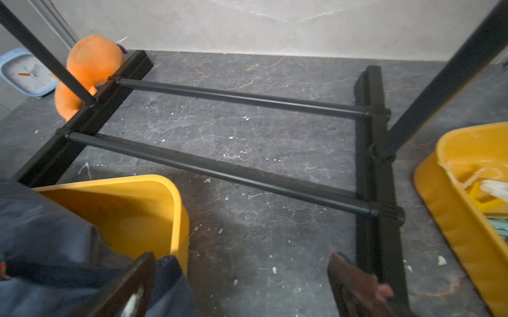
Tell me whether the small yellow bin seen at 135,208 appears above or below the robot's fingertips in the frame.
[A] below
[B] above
B
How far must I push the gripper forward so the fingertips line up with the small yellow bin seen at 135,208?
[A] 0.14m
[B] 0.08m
A
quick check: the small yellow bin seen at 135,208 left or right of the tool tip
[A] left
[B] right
A
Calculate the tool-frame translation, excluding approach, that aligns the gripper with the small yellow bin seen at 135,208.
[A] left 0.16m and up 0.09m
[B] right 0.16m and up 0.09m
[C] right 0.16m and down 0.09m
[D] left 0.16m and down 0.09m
D
